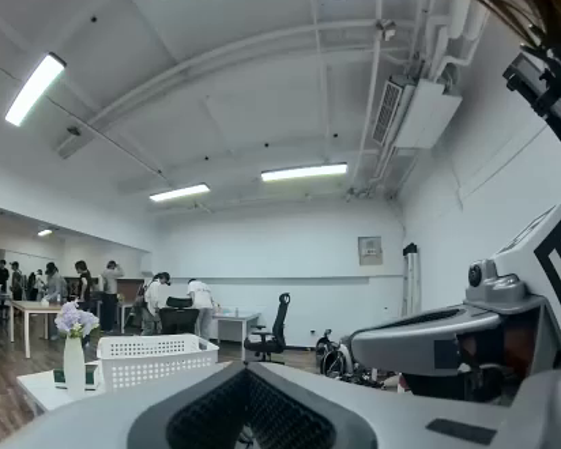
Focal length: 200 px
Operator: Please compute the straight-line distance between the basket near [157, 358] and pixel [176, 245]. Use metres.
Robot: 4.98
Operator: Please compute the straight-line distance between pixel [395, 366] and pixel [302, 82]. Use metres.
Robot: 2.94
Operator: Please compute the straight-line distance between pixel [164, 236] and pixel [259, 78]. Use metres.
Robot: 4.40
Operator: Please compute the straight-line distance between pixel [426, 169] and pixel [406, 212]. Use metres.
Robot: 1.11
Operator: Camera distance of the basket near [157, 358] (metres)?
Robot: 0.39
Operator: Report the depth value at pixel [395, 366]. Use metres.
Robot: 0.11
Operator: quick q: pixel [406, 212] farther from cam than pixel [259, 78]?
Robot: yes
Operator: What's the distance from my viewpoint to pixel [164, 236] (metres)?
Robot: 4.94
